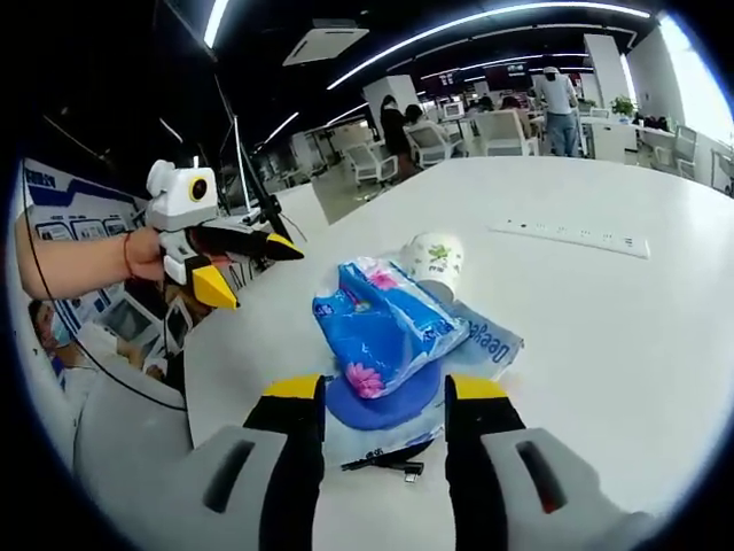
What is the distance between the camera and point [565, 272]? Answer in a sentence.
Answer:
Point [565, 272] lies at roughly 0.239m from the camera.
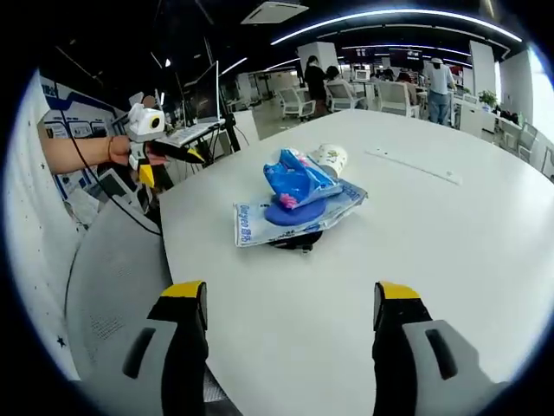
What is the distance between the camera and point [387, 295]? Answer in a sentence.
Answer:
Point [387, 295] lies at roughly 0.081m from the camera.
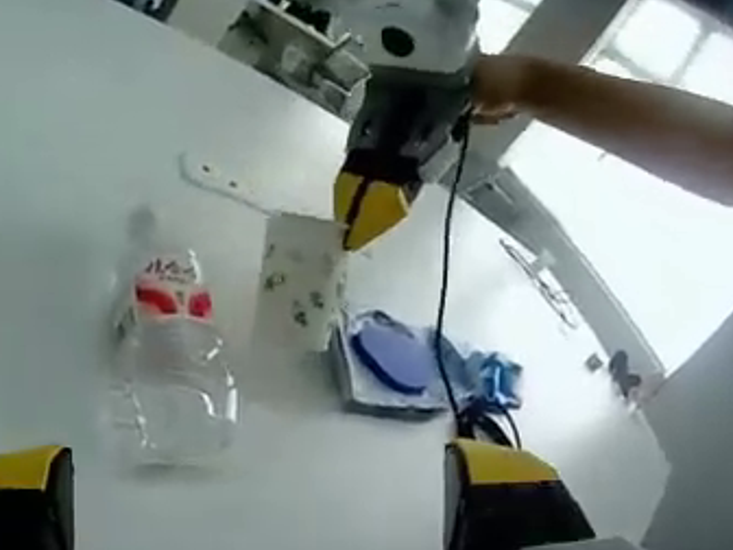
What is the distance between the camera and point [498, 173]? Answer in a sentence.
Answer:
Point [498, 173] lies at roughly 2.939m from the camera.
